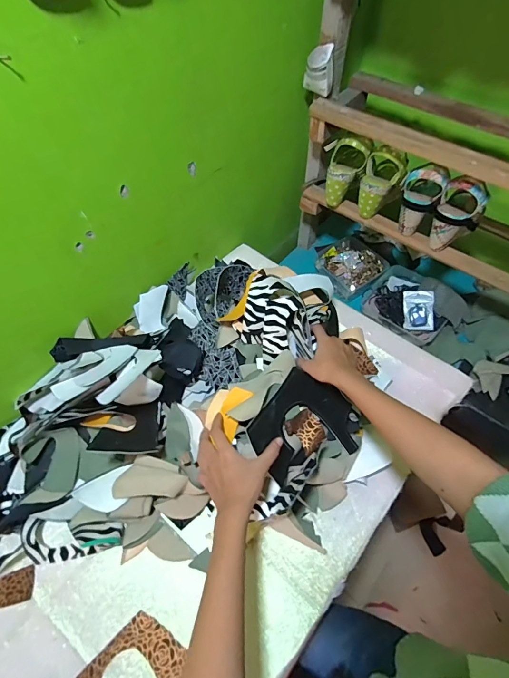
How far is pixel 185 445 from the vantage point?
0.627m

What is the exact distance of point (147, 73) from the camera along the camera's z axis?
0.517m

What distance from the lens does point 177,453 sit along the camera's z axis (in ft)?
2.107

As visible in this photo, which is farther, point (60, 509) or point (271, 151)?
point (271, 151)

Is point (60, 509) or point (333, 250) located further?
point (333, 250)

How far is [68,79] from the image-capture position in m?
0.447

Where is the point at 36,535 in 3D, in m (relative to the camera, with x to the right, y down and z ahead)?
(-0.339, 0.306, 0.578)

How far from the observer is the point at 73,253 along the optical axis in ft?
1.945

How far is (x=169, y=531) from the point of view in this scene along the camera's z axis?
606 millimetres

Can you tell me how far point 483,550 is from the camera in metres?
0.332

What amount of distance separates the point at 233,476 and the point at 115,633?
0.310 m

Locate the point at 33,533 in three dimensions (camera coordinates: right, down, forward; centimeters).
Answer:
(-34.3, 30.1, 57.4)

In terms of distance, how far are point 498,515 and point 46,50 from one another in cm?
64.9

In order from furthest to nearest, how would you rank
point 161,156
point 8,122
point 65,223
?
point 161,156, point 65,223, point 8,122

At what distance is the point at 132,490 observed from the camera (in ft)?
1.900

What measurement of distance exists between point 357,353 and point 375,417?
0.909 feet

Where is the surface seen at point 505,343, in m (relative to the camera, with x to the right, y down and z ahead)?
(0.629, 0.012, 0.928)

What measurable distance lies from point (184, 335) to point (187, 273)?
19.3 centimetres

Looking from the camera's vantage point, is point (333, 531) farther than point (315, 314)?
No

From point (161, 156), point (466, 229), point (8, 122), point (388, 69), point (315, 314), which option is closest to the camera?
point (8, 122)

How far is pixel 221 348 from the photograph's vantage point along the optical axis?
696 mm

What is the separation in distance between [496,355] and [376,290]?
0.333 meters

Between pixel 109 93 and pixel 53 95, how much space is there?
0.253 feet
